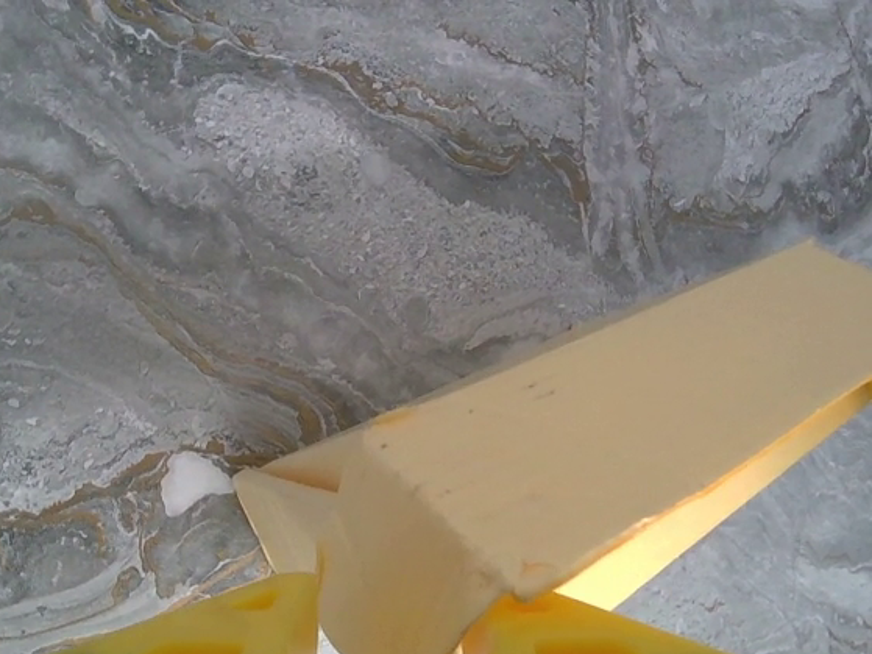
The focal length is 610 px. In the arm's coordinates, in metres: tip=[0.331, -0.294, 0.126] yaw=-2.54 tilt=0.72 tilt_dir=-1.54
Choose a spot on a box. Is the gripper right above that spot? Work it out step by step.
Box: at (607, 422)
Going straight down, the gripper lands at: (389, 606)
Offset right in the picture ≈ 0.034 m
Offset up in the picture ≈ 0.028 m
Picture right, in the arm's axes = (cos(yaw), sin(yaw)) = (cos(-2.54), sin(-2.54)) = (-0.824, -0.566)
Picture up, in the arm's axes = (-sin(yaw), cos(yaw)) = (0.566, -0.824)
Move = offset right × picture right + offset up × picture up = 0.034 × (-0.824, -0.566) + 0.028 × (0.566, -0.824) = (-0.012, -0.042) m
New position = tip + move = (0.331, -0.294) + (-0.012, -0.042) = (0.319, -0.336) m
Length of the move = √((-0.012)² + (-0.042)²) = 0.044 m
Lined up (within 0.02 m)? 0.044 ≥ 0.02, so no
